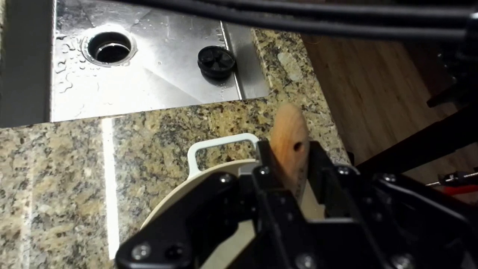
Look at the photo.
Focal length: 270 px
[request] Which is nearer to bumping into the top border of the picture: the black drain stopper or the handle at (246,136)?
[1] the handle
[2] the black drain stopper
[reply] [2]
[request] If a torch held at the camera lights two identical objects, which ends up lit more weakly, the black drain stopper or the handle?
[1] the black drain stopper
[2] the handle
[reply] [1]
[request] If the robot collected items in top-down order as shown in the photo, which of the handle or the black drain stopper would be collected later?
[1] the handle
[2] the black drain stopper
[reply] [1]
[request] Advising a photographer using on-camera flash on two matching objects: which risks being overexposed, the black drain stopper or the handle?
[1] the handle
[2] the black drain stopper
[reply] [1]
